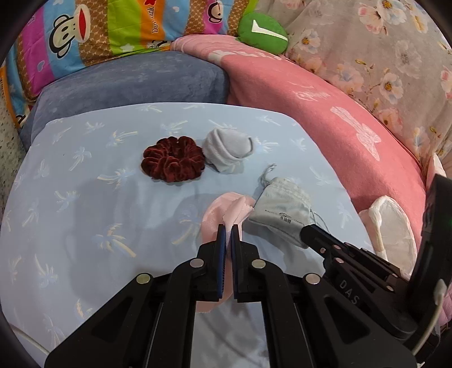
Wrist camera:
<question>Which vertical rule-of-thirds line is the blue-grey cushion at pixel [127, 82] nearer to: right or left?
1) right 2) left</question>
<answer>2</answer>
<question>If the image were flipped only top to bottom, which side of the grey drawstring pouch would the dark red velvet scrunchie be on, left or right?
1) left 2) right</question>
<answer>1</answer>
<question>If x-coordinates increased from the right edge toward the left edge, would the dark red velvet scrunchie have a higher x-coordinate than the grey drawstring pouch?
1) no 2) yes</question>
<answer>2</answer>
